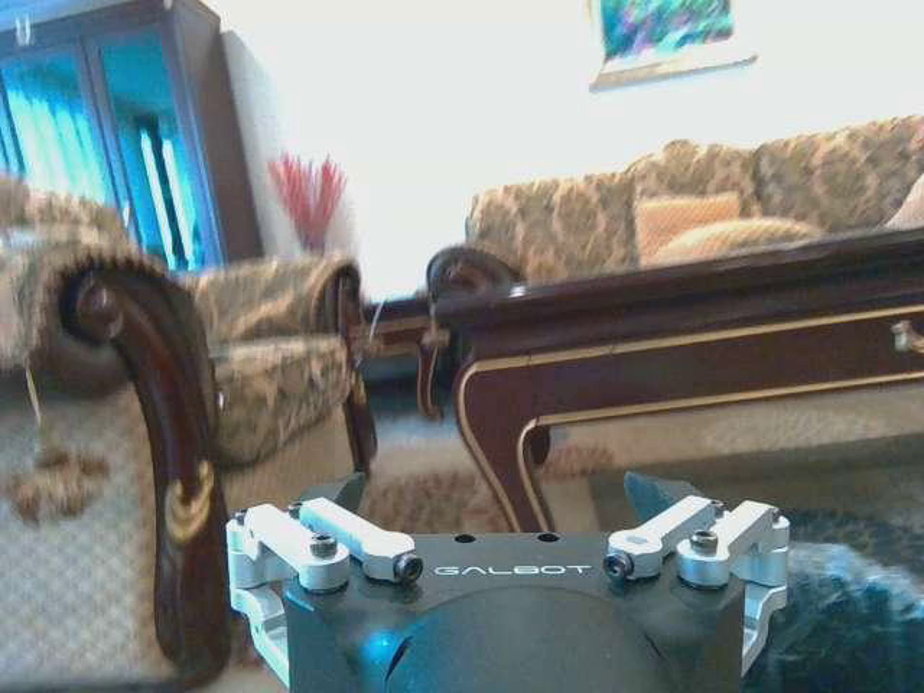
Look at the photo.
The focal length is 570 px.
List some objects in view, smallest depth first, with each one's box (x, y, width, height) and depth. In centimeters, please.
1. dark wood side table: [435, 230, 489, 301]; 77.5 cm
2. patterned armchair: [0, 180, 375, 510]; 80.4 cm
3. orange cushion: [651, 217, 172, 47]; 198.3 cm
4. dark wood side table: [354, 296, 95, 124]; 221.2 cm
5. patterned sofa: [427, 117, 497, 180]; 239.0 cm
6. orange cushion: [635, 192, 106, 72]; 245.8 cm
7. dark wood cabinet: [0, 0, 261, 270]; 273.6 cm
8. framed picture: [589, 0, 168, 91]; 274.3 cm
9. red decorative plant: [269, 154, 77, 97]; 292.0 cm

